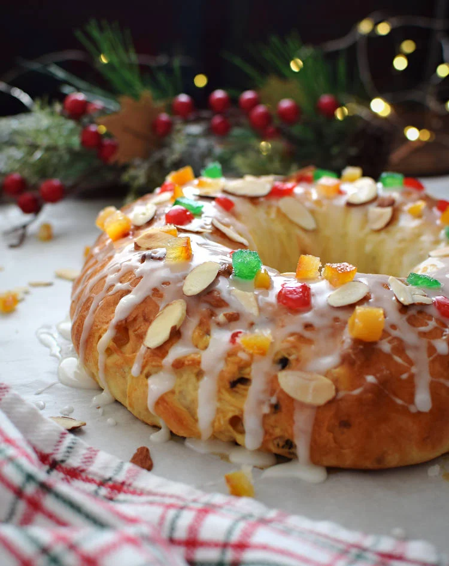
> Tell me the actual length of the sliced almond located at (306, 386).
2.1 centimeters
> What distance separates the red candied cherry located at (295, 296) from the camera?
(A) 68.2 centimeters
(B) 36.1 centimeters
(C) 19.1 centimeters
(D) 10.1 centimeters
B
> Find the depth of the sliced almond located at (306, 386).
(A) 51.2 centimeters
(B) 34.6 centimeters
B
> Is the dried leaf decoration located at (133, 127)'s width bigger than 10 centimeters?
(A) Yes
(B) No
B
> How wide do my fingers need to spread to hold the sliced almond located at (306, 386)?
1.1 centimeters
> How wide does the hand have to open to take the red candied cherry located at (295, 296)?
1.2 centimeters
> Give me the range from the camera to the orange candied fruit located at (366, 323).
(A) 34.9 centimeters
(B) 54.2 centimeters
A
